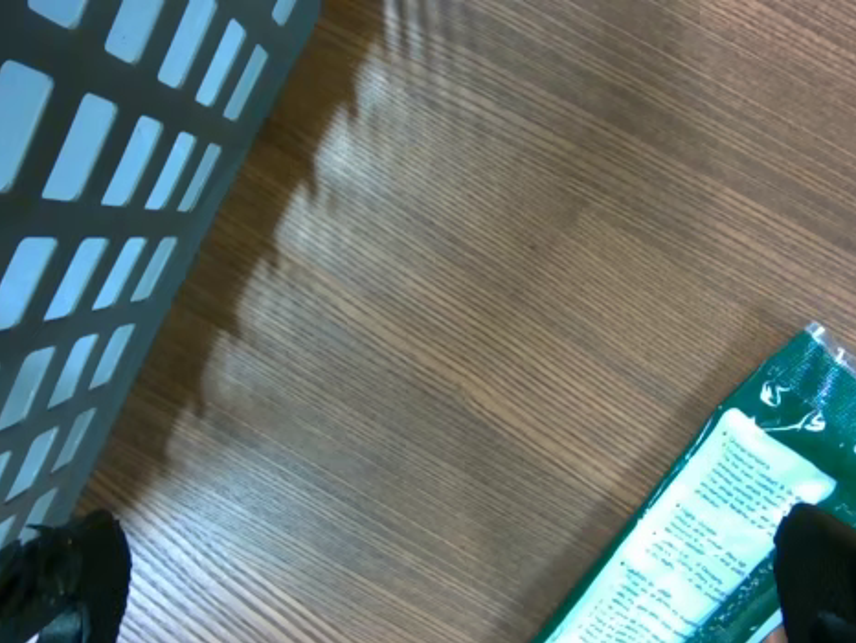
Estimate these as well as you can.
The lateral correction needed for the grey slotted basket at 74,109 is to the left.
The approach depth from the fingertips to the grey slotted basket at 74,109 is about 7.8 centimetres.
